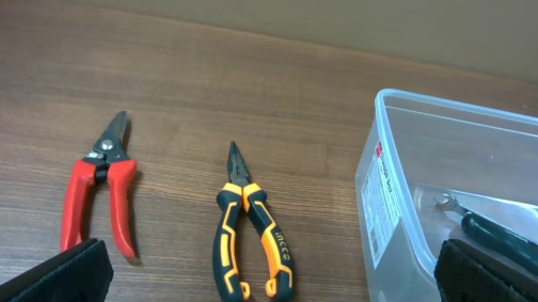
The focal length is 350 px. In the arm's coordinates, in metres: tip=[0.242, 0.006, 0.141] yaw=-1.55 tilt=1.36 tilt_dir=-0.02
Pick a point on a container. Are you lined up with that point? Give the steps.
Container: pixel (525, 168)
Going straight down, the gripper lands: below the picture
Gap right in the picture ~ 0.269 m
Gap up in the picture ~ 0.191 m
Picture right, in the arm's axes = (cos(yaw), sin(yaw)) = (cos(-1.55), sin(-1.55)) = (0.021, -1.000)
Picture up, in the arm's axes = (-sin(yaw), cos(yaw)) = (1.000, 0.021)
Move = gap right * picture right + gap up * picture up = 0.269 * (0.021, -1.000) + 0.191 * (1.000, 0.021) = (0.197, -0.265) m
Target = tip + move = (0.242, 0.006) + (0.197, -0.265) = (0.439, -0.259) m
Distance to move = sqrt(0.197**2 + (-0.265)**2) = 0.330 m
Lined up (within 0.02 m)? 0.330 >= 0.02, so no
